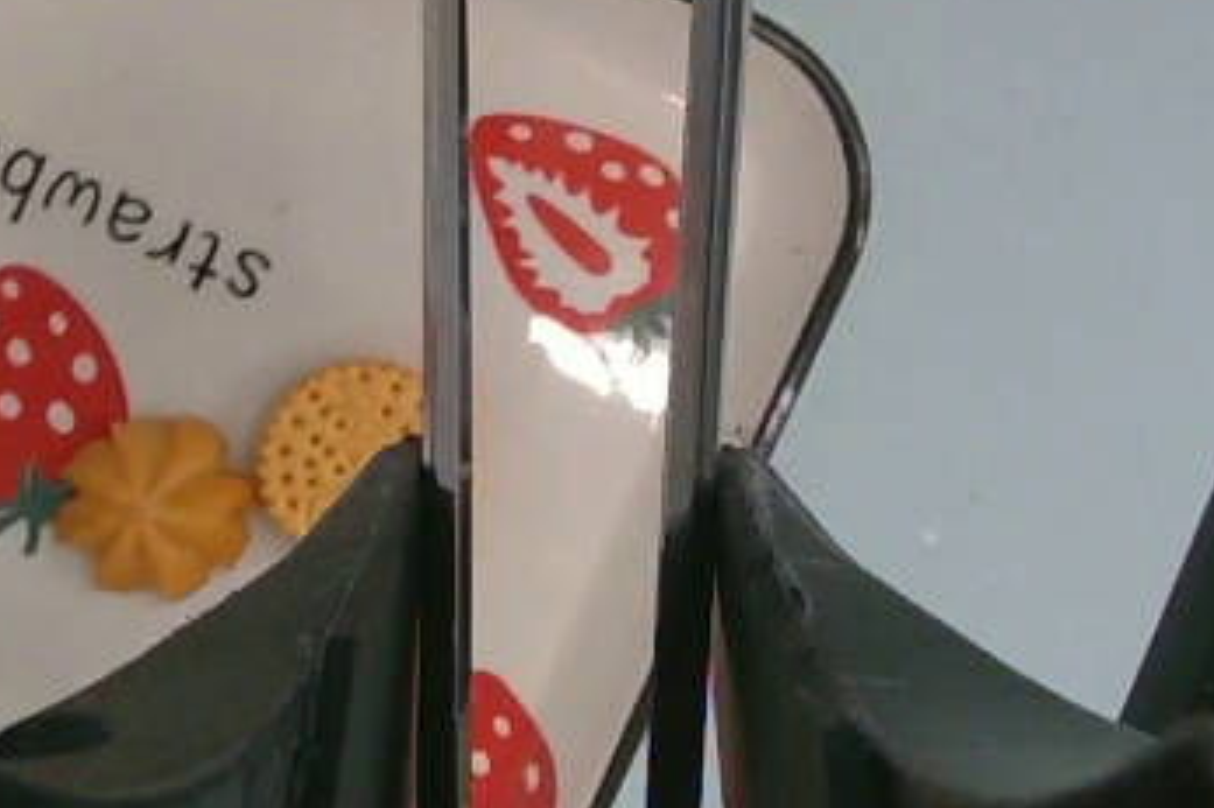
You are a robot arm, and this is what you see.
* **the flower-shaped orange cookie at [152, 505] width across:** 3.5cm
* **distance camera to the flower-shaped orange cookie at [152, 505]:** 30.3cm
